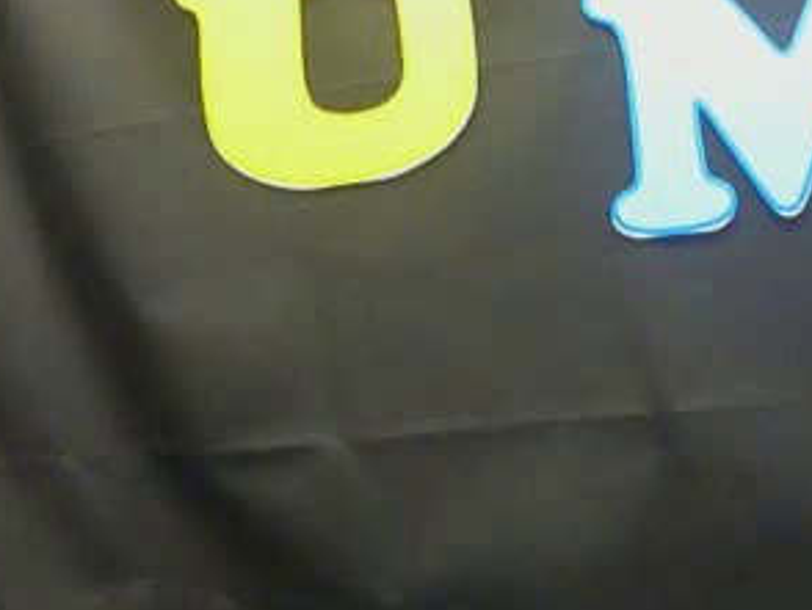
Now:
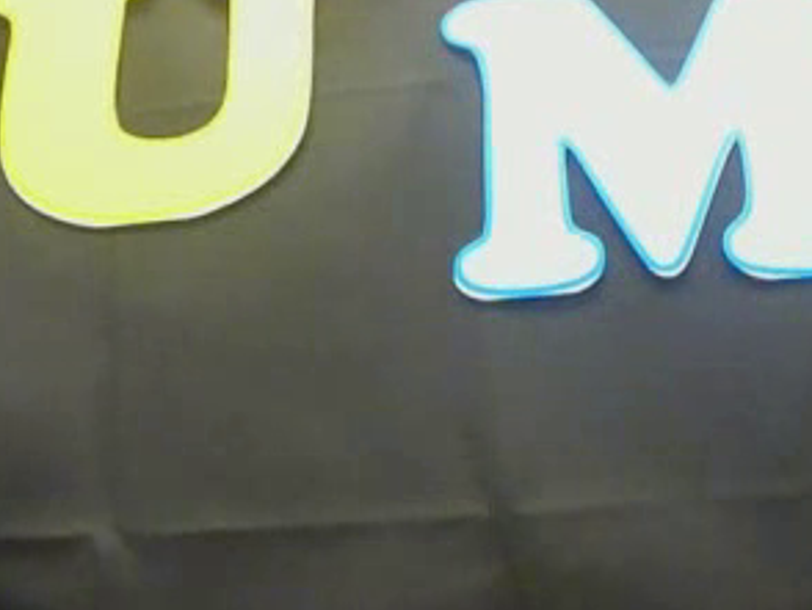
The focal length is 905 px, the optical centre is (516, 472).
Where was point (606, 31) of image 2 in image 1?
[724, 3]
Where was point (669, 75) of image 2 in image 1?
[782, 42]
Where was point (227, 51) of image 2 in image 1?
[398, 32]
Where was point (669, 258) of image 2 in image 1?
[790, 201]
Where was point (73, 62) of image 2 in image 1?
[260, 48]
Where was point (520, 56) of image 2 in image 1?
[652, 28]
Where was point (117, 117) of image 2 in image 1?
[308, 95]
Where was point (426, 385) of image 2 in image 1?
[594, 309]
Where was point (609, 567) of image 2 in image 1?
[752, 456]
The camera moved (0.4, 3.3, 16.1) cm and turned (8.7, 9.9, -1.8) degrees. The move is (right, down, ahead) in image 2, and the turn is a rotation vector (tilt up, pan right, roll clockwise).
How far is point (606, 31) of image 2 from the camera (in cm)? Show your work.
Match in image 1: (724, 3)
Lens distortion: too large to triangulate
Depth by eye ≈ 65.6 cm
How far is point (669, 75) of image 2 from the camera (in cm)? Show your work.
Match in image 1: (782, 42)
Lens distortion: too large to triangulate
Depth by eye ≈ 66.0 cm
